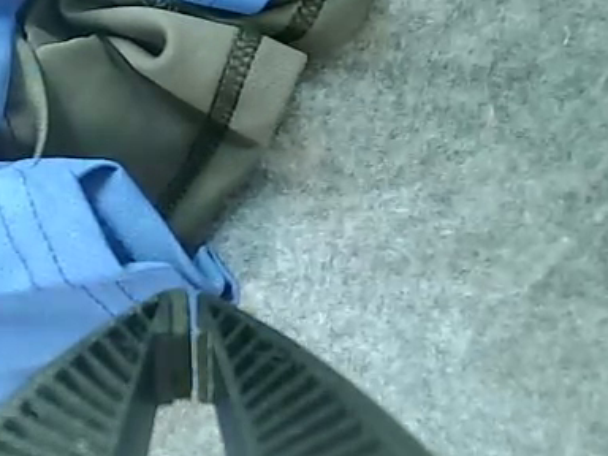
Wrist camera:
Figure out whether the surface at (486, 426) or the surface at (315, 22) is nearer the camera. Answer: The nearer one is the surface at (315, 22).
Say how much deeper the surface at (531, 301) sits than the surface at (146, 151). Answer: Looks like 32 millimeters.
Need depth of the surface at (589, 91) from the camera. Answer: Somewhere near 201 millimeters.
